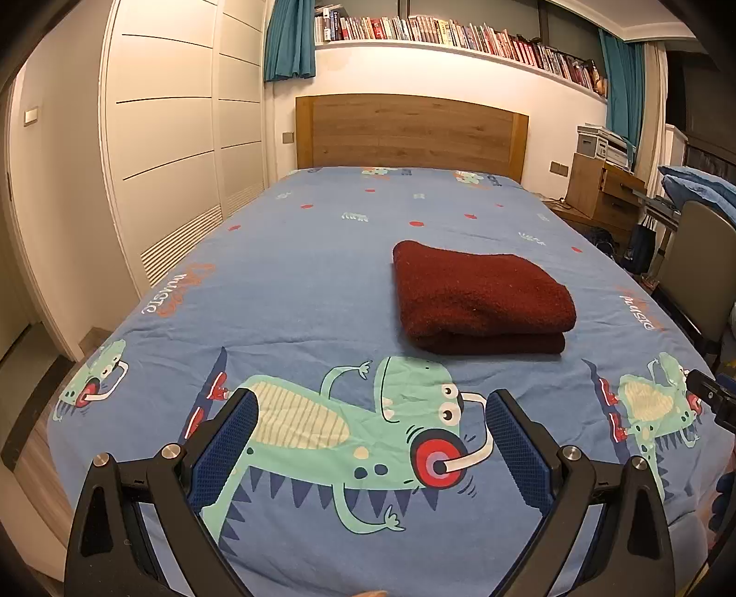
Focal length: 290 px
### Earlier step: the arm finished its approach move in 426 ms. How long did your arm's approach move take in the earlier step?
426 ms

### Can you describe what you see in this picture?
A bedroom with a large bed covered in a blue cartoon-print sheet, a folded dark red cloth lying on it, white wardrobe doors on the left, and a desk and chair on the right.

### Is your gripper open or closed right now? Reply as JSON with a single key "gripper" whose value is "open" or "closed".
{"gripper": "open"}

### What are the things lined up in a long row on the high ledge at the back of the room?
They are books.

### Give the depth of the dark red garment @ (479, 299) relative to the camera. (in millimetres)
337

